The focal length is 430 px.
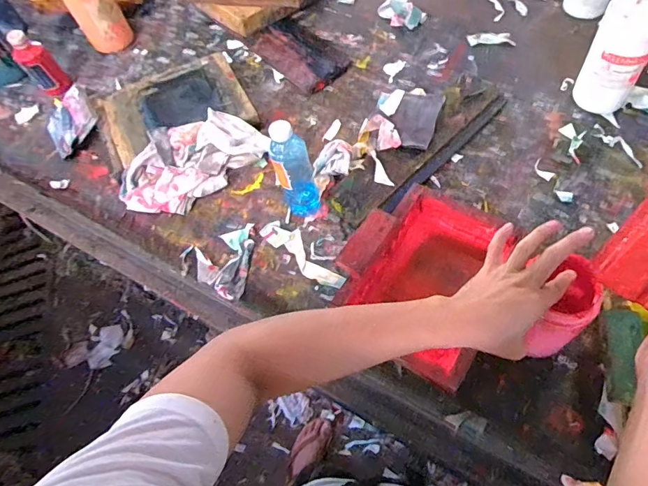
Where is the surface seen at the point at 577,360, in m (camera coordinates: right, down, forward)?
(0.352, 0.164, 0.565)

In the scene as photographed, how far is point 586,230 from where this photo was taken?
423 millimetres

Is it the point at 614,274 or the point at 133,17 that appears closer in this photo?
the point at 614,274

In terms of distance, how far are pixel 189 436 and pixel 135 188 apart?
59.4cm

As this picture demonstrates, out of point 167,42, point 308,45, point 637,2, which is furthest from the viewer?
point 167,42

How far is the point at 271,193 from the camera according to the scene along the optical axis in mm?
799

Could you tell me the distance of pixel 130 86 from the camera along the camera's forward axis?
961 millimetres

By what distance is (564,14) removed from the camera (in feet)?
3.053

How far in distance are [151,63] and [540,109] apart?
0.896 meters

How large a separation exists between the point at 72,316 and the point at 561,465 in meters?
2.012

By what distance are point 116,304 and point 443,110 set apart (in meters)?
1.567

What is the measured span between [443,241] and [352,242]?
0.507 feet

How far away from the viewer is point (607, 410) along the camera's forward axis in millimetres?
519

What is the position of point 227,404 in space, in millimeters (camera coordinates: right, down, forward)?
(-91, 155, 423)

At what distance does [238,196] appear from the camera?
0.805 meters

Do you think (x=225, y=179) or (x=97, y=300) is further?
(x=97, y=300)

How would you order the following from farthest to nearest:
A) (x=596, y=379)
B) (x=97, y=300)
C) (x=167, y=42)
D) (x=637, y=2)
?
(x=97, y=300) > (x=167, y=42) > (x=637, y=2) > (x=596, y=379)

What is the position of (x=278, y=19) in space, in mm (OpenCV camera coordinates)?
(-103, -526, 1027)

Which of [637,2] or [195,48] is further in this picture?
[195,48]

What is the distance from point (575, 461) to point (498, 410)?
0.344 ft

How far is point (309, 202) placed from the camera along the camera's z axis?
74.7 cm

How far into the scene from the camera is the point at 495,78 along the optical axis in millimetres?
869

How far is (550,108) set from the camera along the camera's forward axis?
31.67 inches
